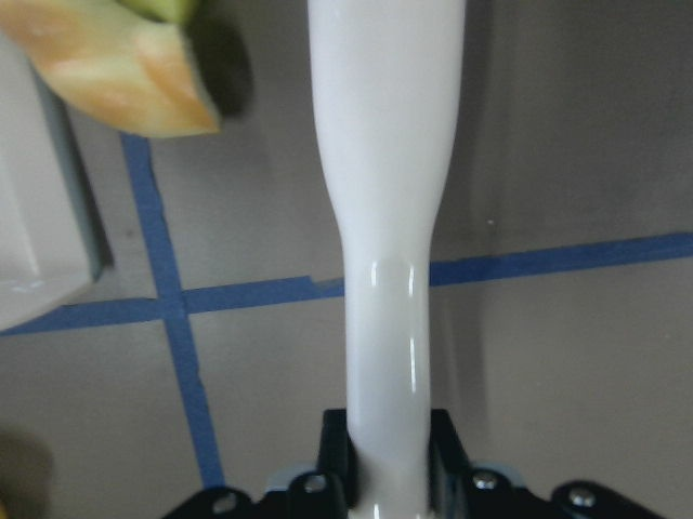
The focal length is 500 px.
Question: Who is nearer to the camera, the point at (197, 393) or the point at (383, 330)?
Answer: point at (383, 330)

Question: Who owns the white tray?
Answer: I can't tell who owns it from the photo.

Question: Depth estimate for the spot @ (384, 216), please. Answer in cm.
Answer: 12.2

Question: how far away is the point at (298, 189) from the point at (318, 77)
Answer in cm.
Answer: 6.3

Question: Distance, the spot @ (384, 216) to the spot @ (120, 65), in cm?
Answer: 8.8

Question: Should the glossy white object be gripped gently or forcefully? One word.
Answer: Gently

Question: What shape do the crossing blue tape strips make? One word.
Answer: Cross

